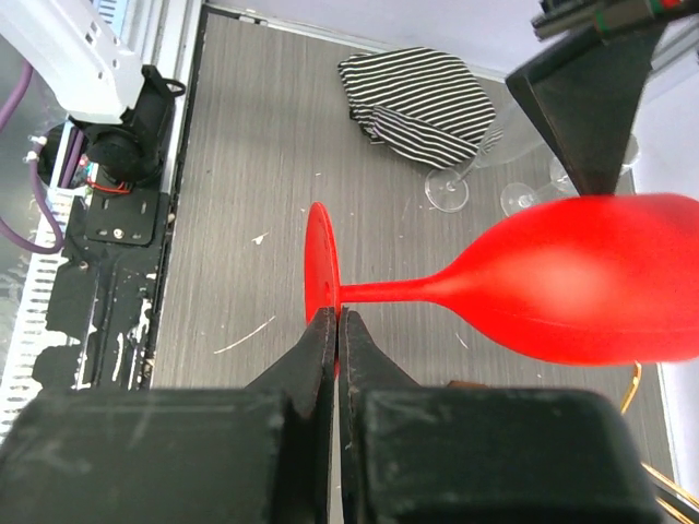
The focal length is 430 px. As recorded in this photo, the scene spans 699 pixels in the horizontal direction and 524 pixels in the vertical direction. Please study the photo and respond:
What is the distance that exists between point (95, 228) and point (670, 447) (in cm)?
81.1

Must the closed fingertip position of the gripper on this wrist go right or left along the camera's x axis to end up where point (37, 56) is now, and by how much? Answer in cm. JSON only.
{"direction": "left", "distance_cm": 21.9}

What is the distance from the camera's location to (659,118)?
2.306ft

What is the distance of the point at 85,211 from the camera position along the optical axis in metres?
0.478

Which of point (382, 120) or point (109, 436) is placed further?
point (382, 120)

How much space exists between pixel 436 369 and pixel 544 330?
39.5 centimetres

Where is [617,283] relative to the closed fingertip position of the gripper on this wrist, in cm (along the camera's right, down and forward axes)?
(10.7, -1.2, 1.4)

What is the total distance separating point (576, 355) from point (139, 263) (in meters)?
0.452

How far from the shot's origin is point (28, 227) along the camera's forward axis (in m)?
0.463

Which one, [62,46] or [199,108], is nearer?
[62,46]

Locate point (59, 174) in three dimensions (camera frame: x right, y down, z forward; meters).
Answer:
(-0.326, -0.107, 0.487)

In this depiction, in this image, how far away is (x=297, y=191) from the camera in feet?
1.829

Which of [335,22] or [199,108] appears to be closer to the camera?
[199,108]

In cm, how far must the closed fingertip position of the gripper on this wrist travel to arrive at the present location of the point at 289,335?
37.0

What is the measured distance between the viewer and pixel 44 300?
44.9 cm

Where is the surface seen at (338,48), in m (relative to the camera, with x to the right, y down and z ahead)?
(-0.008, -0.323, 0.631)

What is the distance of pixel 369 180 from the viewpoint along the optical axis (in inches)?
23.17

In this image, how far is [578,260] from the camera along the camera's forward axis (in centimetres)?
16.8

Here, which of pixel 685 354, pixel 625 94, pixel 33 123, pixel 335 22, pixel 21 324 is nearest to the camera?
pixel 685 354

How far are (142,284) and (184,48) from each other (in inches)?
12.71

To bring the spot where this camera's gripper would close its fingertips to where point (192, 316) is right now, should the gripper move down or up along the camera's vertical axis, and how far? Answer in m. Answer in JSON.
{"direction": "down", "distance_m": 0.038}

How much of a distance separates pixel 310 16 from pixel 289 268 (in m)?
0.400

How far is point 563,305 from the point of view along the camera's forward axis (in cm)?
16.4

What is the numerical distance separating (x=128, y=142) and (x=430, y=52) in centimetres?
46.8

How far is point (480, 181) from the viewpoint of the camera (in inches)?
25.02

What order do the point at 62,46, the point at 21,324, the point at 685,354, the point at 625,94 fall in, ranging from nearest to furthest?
the point at 685,354
the point at 625,94
the point at 62,46
the point at 21,324

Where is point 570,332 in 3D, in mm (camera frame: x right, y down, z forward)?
(88, 25, 165)
